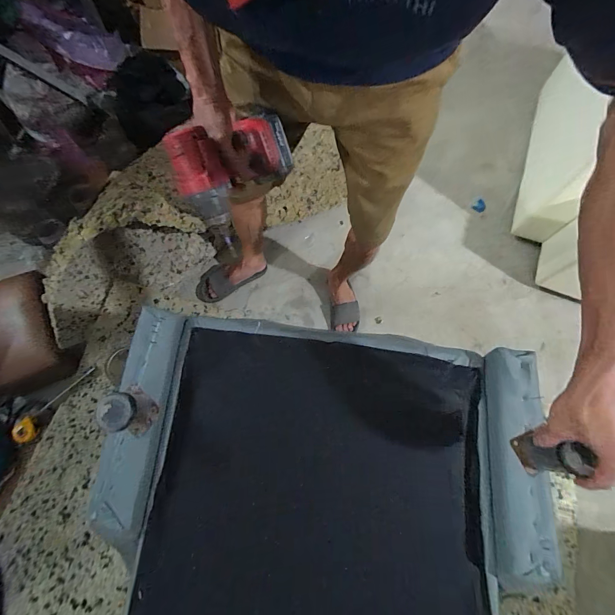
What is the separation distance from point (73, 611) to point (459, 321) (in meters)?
1.47

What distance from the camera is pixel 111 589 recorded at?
3.086 ft

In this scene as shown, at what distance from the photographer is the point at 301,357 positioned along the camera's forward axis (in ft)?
2.00

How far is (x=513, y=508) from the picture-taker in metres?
0.51

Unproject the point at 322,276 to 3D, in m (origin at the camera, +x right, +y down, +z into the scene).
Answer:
(0.060, -0.123, 1.301)

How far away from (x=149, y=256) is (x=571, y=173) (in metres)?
1.54

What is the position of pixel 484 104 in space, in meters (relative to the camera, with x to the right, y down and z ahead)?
(0.794, -0.912, 1.485)

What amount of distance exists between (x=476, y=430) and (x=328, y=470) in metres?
0.26

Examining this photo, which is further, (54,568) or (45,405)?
(45,405)

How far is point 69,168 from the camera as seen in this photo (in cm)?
127.6

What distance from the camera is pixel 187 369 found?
0.58 metres

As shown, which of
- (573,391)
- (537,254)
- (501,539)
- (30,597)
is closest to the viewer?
(573,391)

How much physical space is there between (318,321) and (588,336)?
91.1 cm

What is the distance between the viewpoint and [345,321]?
120.3 centimetres

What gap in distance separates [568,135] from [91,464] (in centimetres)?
202.8

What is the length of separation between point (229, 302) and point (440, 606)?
3.237 ft

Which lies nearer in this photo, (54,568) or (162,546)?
(162,546)

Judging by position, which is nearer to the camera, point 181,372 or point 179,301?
point 181,372

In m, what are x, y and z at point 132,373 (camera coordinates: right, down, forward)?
(-0.286, 0.108, 0.540)

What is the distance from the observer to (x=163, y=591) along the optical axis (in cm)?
49.3

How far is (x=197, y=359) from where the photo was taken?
588 millimetres

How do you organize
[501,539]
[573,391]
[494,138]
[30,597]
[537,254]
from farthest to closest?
[494,138] → [537,254] → [30,597] → [501,539] → [573,391]

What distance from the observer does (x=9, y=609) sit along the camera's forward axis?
2.977 feet
